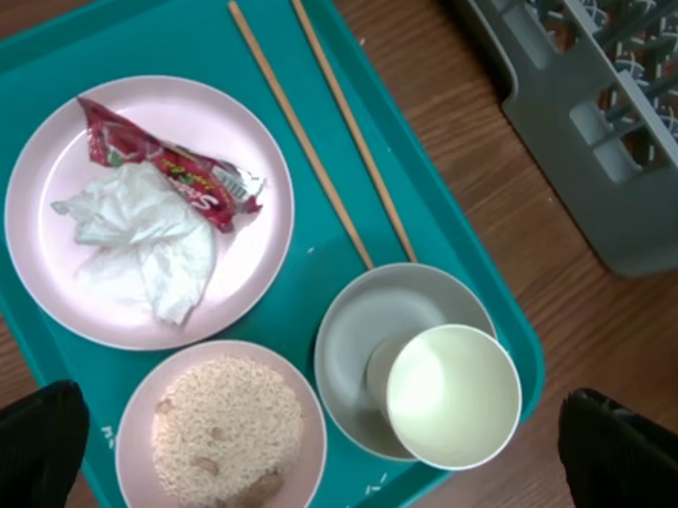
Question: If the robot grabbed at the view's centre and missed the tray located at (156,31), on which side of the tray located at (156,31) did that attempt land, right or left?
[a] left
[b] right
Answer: [b]

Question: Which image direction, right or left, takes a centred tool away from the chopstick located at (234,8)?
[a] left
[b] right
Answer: [b]

